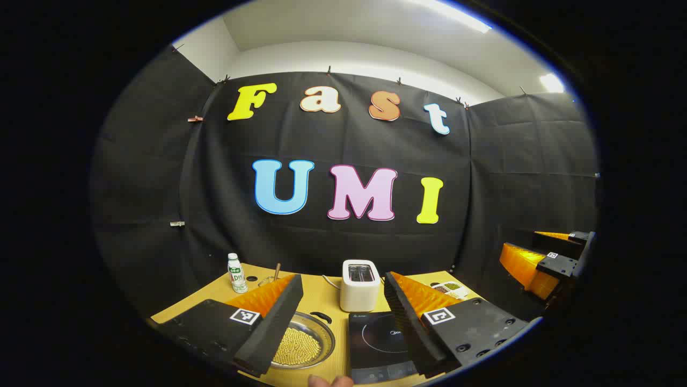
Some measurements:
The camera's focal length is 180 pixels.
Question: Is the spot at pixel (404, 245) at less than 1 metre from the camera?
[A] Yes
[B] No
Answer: [A]

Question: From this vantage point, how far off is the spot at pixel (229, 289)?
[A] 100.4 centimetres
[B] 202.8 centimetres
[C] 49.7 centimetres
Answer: [C]

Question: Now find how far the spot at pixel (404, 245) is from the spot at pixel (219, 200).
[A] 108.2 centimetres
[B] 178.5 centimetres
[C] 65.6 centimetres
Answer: [A]

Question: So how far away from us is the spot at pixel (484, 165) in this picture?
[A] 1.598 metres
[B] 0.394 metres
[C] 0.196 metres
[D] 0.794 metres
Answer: [D]

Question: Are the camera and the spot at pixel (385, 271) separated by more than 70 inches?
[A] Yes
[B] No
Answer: [B]

